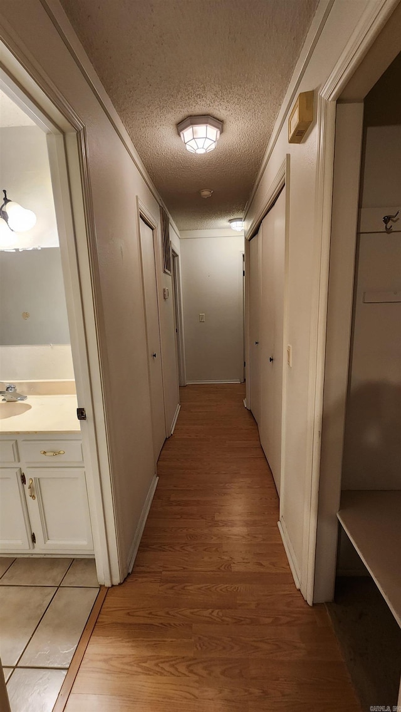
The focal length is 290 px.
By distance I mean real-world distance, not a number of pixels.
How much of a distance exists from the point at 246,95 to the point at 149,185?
3.64 ft

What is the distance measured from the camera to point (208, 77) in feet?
4.25

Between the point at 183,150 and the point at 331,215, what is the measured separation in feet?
4.48

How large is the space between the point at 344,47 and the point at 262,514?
7.26 ft

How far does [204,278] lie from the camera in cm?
449

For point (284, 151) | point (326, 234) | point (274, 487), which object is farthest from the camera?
point (274, 487)

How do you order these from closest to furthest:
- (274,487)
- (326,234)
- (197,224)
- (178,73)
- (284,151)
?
(326,234) < (178,73) < (284,151) < (274,487) < (197,224)

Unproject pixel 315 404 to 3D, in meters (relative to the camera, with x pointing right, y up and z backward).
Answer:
(0.45, -0.19, -1.16)

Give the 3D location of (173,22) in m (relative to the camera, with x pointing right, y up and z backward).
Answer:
(-0.09, 1.16, -1.02)

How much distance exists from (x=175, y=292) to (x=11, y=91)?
3421mm

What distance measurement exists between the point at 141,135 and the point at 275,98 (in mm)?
769

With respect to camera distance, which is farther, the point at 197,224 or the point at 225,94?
the point at 197,224

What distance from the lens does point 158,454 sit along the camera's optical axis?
8.48 feet

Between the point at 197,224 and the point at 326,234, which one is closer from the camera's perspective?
the point at 326,234

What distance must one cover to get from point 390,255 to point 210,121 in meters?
1.22

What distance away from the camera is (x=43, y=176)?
1.68 metres

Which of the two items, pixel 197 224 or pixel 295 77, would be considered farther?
pixel 197 224

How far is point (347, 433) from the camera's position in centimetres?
129

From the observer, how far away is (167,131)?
1.71 m

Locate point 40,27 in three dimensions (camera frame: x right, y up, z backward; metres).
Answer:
(-0.47, 0.96, -0.85)

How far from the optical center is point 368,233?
3.65 ft

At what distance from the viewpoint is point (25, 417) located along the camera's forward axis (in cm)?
154

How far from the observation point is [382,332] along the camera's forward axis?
118 cm
